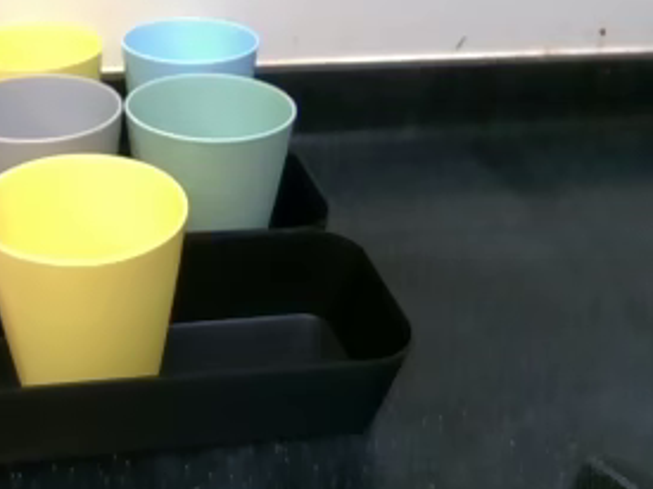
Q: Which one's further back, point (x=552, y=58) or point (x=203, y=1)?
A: Looking at point (x=552, y=58) and point (x=203, y=1), the one further back is point (x=552, y=58).
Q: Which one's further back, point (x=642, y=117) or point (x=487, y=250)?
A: Looking at point (x=642, y=117) and point (x=487, y=250), the one further back is point (x=642, y=117).
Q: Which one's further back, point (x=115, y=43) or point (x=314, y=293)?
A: Looking at point (x=115, y=43) and point (x=314, y=293), the one further back is point (x=115, y=43).
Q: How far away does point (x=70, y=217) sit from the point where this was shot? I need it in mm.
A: From where the picture was taken, point (x=70, y=217) is about 290 millimeters away.
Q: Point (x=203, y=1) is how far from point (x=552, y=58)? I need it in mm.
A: Between point (x=552, y=58) and point (x=203, y=1), the distance is 240 millimeters.
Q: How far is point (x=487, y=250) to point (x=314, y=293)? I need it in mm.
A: Measured point to point, point (x=487, y=250) and point (x=314, y=293) are 122 millimeters apart.
